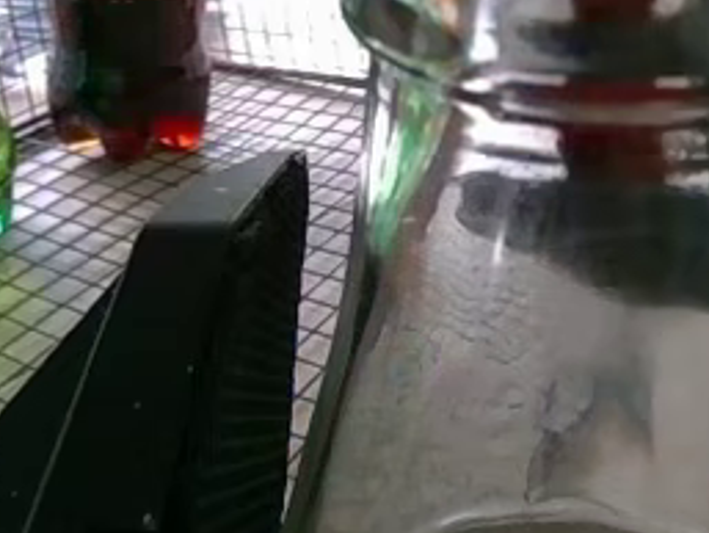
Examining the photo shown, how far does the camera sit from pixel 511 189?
7.2 cm

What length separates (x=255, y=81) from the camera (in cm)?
49.4

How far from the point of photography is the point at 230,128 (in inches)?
17.80

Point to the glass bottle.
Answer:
(591,360)

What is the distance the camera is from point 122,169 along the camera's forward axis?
42.4 centimetres

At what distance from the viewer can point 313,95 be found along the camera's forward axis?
0.478m

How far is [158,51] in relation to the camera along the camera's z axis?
40.7 centimetres

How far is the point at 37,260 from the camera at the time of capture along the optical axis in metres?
0.369

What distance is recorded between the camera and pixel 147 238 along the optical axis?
3.19 inches
